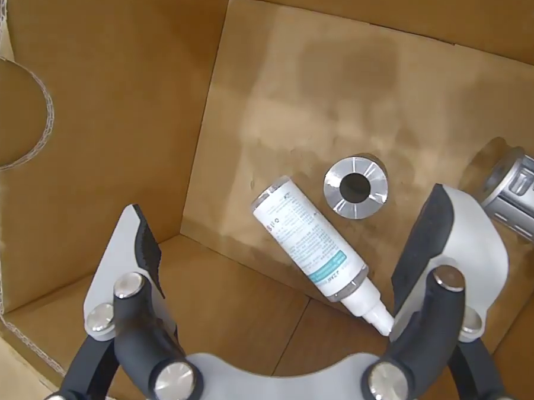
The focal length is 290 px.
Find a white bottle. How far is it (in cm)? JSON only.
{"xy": [307, 237], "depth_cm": 20.3}
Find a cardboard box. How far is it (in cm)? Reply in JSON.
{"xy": [170, 40], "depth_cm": 19.3}
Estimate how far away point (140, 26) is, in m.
0.17
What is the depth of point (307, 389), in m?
0.06
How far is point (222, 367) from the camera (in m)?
0.06
